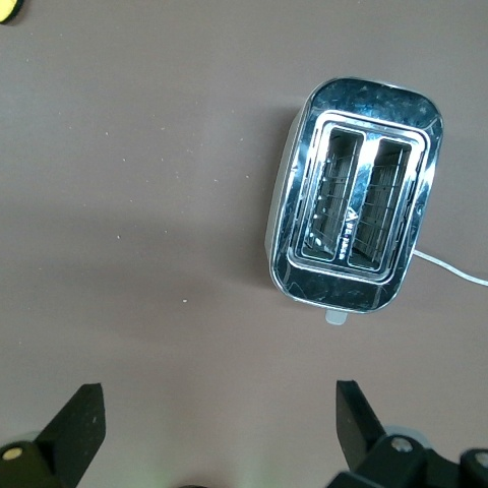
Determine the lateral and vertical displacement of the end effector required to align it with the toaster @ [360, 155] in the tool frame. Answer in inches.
right: 5.2; up: 4.9
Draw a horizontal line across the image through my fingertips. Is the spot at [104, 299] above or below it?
above
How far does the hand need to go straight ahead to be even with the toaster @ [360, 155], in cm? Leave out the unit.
26.0
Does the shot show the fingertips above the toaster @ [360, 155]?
no
